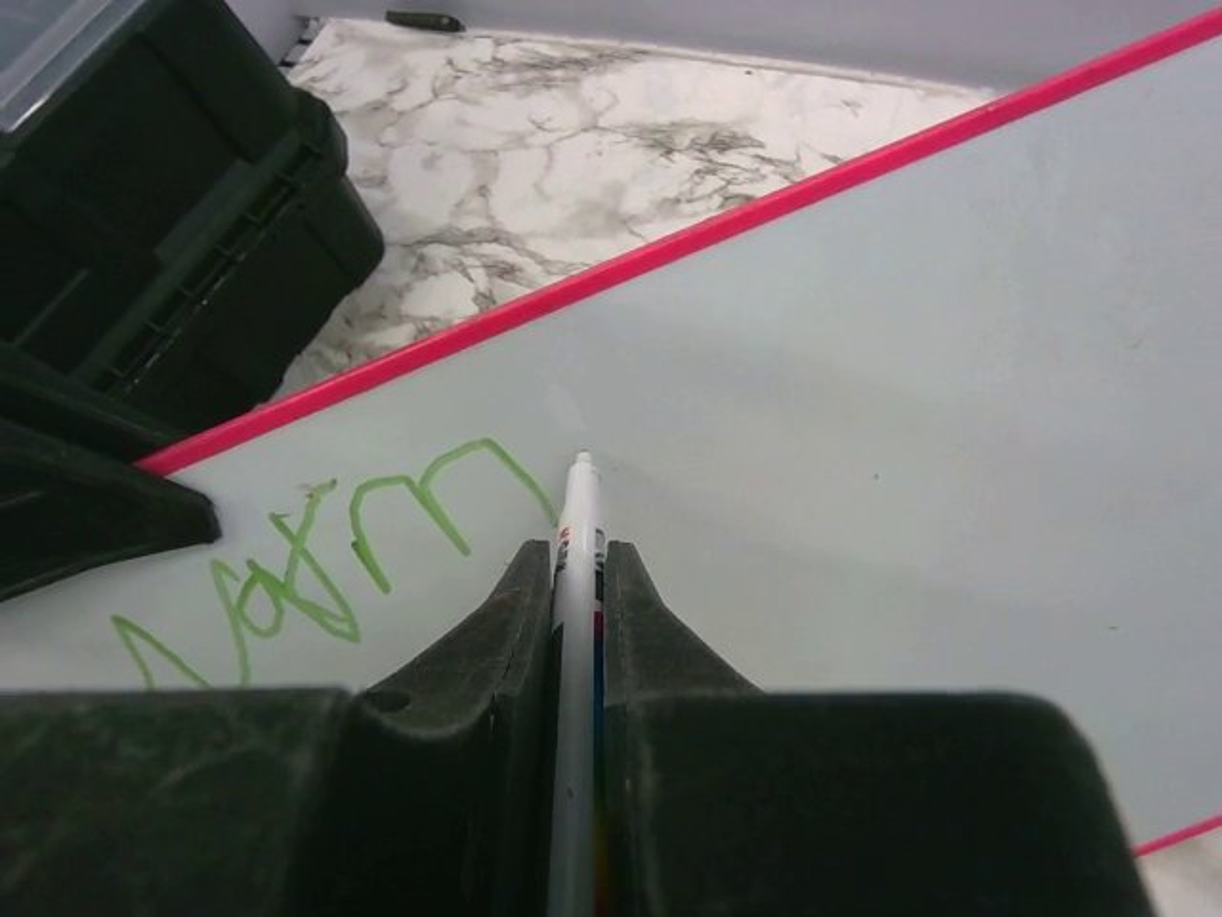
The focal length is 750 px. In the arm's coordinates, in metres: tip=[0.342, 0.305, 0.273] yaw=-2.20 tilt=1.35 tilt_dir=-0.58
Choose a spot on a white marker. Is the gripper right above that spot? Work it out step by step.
White marker: at (569, 864)
Where the gripper would land: (585, 562)
Gap right in the image ~ 0.010 m, after correcting for the viewing angle (in raw pixels, the point is left of the landing spot)
Gap up in the image ~ -0.052 m
Image right, in the arm's axes = (cos(yaw), sin(yaw)) = (cos(-2.20), sin(-2.20)) = (-0.589, -0.808)
Image up, in the arm's axes = (-sin(yaw), cos(yaw)) = (0.808, -0.589)
Move = gap right * image right + gap up * image up = 0.010 * (-0.589, -0.808) + (-0.052) * (0.808, -0.589) = (-0.048, 0.023) m
Goal = tip + move = (0.342, 0.305) + (-0.048, 0.023) = (0.294, 0.328) m
Distance to move = sqrt((-0.048)**2 + 0.023**2) = 0.053 m
Lined up (within 0.02 m)? 0.053 >= 0.02, so no
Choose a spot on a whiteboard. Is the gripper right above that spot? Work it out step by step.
Whiteboard: at (902, 430)
Where the gripper would land: (585, 562)
Gap right in the image ~ 0.077 m
Gap up in the image ~ 0.054 m
Image right, in the arm's axes = (cos(yaw), sin(yaw)) = (cos(-2.20), sin(-2.20)) = (-0.589, -0.808)
Image up, in the arm's axes = (-sin(yaw), cos(yaw)) = (0.808, -0.589)
Move = gap right * image right + gap up * image up = 0.077 * (-0.589, -0.808) + 0.054 * (0.808, -0.589) = (-0.002, -0.094) m
Goal = tip + move = (0.342, 0.305) + (-0.002, -0.094) = (0.340, 0.211) m
Distance to move = sqrt((-0.002)**2 + (-0.094)**2) = 0.094 m
Lined up (within 0.02 m)? 0.094 >= 0.02, so no
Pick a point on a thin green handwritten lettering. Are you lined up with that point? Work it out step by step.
Thin green handwritten lettering: at (337, 619)
Where the gripper would land: (585, 562)
Gap right in the image ~ -0.083 m
Gap up in the image ~ 0.005 m, after correcting for the viewing angle (in raw pixels, the point is below the landing spot)
Image right, in the arm's axes = (cos(yaw), sin(yaw)) = (cos(-2.20), sin(-2.20)) = (-0.589, -0.808)
Image up, in the arm's axes = (-sin(yaw), cos(yaw)) = (0.808, -0.589)
Move = gap right * image right + gap up * image up = -0.083 * (-0.589, -0.808) + 0.005 * (0.808, -0.589) = (0.053, 0.064) m
Goal = tip + move = (0.342, 0.305) + (0.053, 0.064) = (0.395, 0.369) m
Distance to move = sqrt(0.053**2 + 0.064**2) = 0.083 m
Lined up (within 0.02 m)? 0.083 >= 0.02, so no
